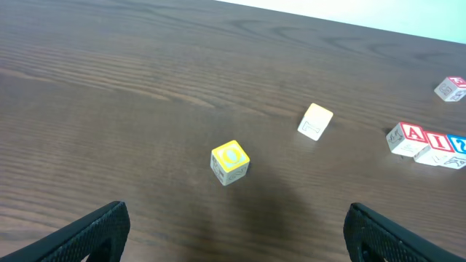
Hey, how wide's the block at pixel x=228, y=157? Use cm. 4 centimeters
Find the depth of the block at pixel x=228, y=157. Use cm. 24 centimeters
